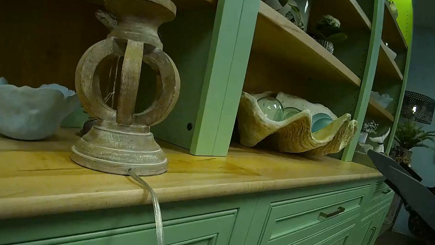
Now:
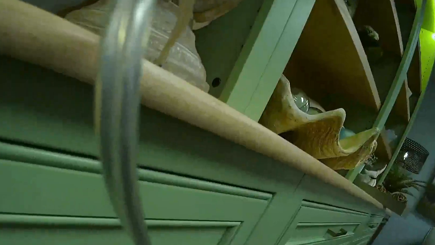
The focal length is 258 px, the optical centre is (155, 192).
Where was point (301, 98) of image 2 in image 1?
[274, 105]
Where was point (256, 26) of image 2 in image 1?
[205, 84]
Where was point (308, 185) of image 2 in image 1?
[270, 192]
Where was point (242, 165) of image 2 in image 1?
[200, 202]
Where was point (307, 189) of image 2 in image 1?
[271, 195]
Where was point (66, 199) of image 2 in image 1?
out of view
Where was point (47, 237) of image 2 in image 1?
out of view
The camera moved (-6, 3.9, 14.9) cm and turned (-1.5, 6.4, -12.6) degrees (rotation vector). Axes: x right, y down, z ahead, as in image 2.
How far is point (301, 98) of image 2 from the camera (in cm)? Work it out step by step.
Same point in image 1: (274, 105)
Lens distortion: too large to triangulate
Estimated depth ≈ 65.9 cm
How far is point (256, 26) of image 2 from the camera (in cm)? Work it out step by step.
Same point in image 1: (205, 84)
Lens distortion: too large to triangulate
Estimated depth ≈ 34.7 cm
